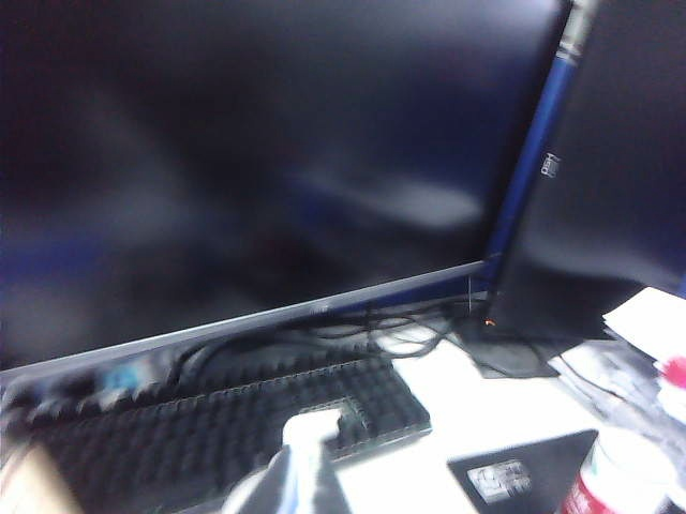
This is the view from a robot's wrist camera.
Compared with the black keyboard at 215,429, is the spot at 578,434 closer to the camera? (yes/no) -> No
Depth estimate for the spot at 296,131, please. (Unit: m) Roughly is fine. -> I'd say 0.41 meters.
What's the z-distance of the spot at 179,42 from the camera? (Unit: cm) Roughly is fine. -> Depth: 32 centimeters.
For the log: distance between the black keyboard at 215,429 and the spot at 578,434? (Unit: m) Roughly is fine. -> roughly 0.45 meters
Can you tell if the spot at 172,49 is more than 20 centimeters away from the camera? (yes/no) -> Yes
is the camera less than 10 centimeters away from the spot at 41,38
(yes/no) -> No
